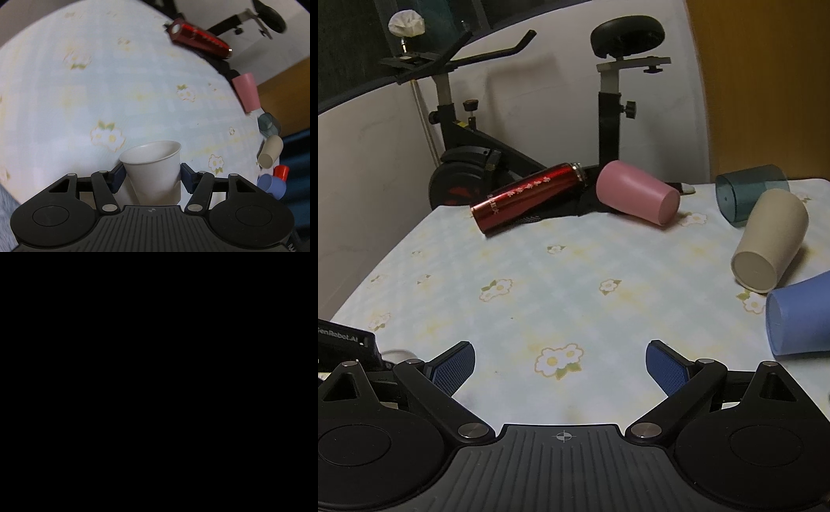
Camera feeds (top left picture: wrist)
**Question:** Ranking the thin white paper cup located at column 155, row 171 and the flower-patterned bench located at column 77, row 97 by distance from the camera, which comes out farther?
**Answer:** flower-patterned bench

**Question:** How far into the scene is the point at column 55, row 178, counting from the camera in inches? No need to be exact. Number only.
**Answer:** 5

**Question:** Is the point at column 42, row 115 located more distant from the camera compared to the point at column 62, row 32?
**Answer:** no

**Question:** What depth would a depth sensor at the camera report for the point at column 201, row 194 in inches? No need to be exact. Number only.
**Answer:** 3

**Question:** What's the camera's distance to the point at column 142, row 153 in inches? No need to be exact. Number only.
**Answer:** 6

